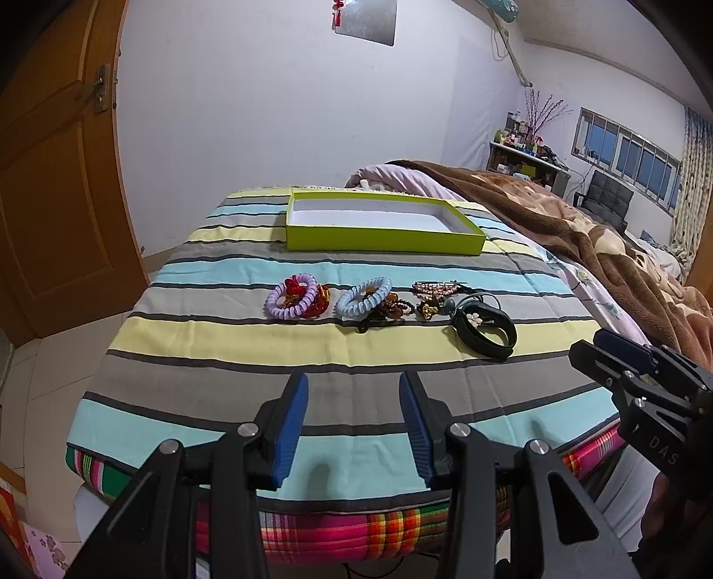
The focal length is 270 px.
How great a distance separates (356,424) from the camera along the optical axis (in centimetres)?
16.8

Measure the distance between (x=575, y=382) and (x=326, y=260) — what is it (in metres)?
0.311

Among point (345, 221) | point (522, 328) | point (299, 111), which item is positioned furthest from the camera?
point (299, 111)

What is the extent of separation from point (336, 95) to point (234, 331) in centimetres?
147.4

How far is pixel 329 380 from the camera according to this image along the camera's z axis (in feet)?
0.636

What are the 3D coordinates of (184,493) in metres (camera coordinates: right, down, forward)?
(-0.048, 0.053, 0.053)

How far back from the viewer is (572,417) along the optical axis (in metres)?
0.167

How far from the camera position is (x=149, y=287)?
252mm

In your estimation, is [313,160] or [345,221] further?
[313,160]

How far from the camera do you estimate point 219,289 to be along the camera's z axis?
26.2 centimetres

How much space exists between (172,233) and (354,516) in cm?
145.5

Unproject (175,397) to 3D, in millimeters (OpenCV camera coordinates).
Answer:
(-129, 67, 163)

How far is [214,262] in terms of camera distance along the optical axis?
0.976ft

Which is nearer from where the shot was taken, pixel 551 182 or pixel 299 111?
pixel 299 111

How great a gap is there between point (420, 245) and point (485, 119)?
2.371 meters

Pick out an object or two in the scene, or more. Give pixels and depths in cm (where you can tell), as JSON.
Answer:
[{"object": "purple coil hair tie", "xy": [289, 301]}, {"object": "lime-green box lid", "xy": [383, 243], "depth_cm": 34.2}, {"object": "light-blue coil hair tie", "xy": [363, 296]}, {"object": "striped bedspread", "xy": [312, 348], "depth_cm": 21.7}]

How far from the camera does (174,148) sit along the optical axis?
0.906 meters

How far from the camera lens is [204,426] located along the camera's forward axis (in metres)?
0.151
